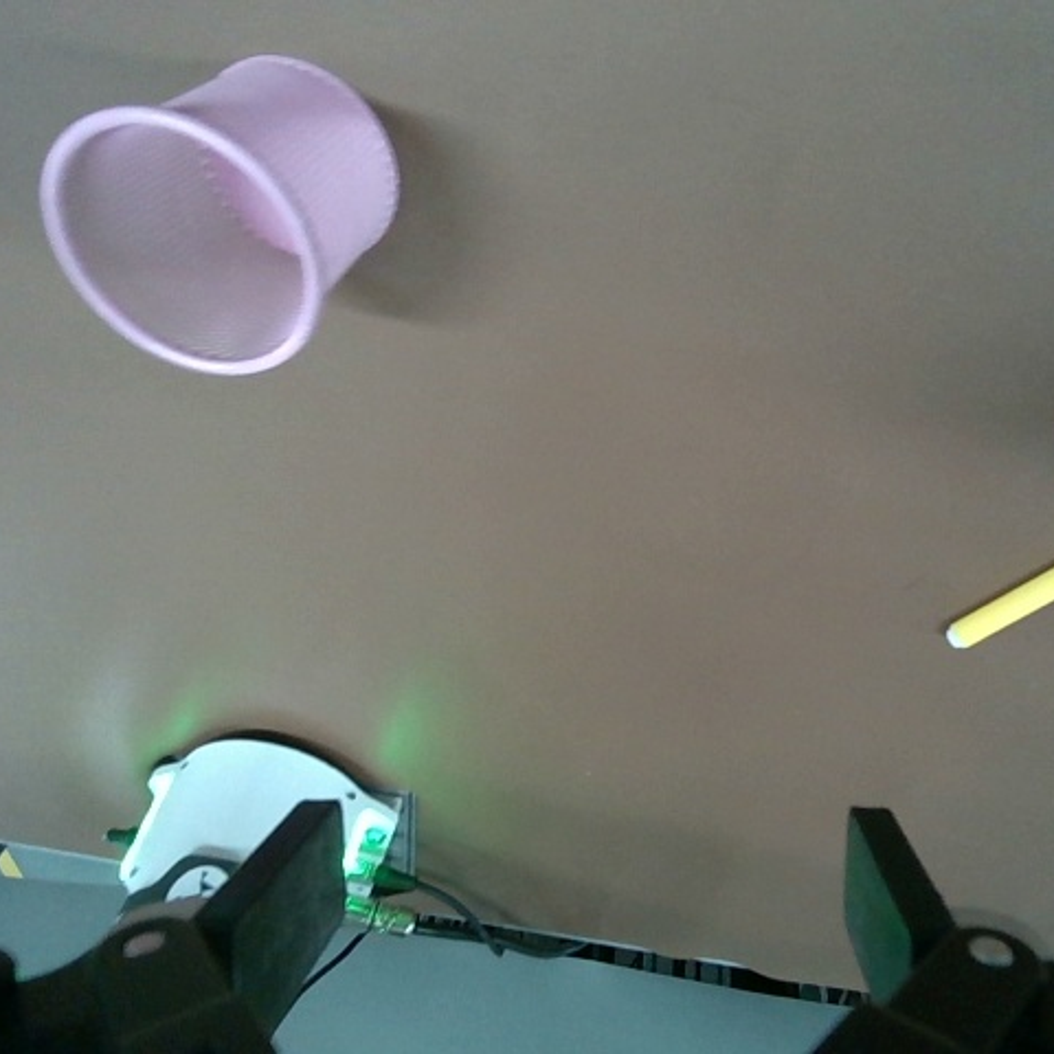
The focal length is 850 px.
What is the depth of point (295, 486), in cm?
46.4
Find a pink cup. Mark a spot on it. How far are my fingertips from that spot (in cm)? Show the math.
Where the fingertips would meet: pixel (595, 858), depth ≈ 16.4 cm
Pink cup: pixel (207, 218), depth ≈ 35.0 cm
Forward = object depth − fingertip depth = 35.0 − 16.4 = 18.6 cm
Right of the fingertips ≈ -17.3 cm
Down from the fingertips ≈ -19.4 cm
Total distance = √(forward² + right² + down²) = √(18.6² + (-17.3)² + (-19.4)²) = 32.0 cm
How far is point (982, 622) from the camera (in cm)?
47.9
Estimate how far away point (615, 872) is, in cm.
70.7
